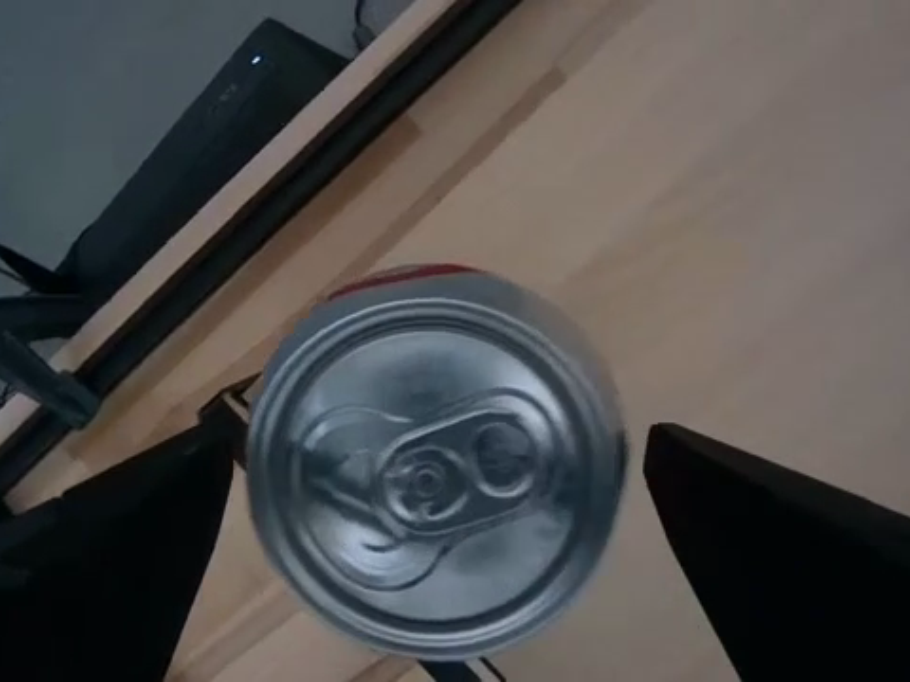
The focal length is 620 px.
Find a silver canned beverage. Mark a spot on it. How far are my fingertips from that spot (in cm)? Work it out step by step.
Where the fingertips would meet: pixel (446, 454), depth ≈ 11.0 cm
Silver canned beverage: pixel (436, 453), depth ≈ 8.6 cm
Forward = object depth − fingertip depth = 8.6 − 11.0 = -2.4 cm
Right of the fingertips ≈ -0.3 cm
Down from the fingertips ≈ -0.4 cm
Straight-line distance = √(forward² + right² + down²) = √((-2.4)² + (-0.3)² + (-0.4)²) = 2.5 cm
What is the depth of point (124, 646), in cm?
7.2
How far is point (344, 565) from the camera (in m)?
0.09
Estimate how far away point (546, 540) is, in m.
0.09
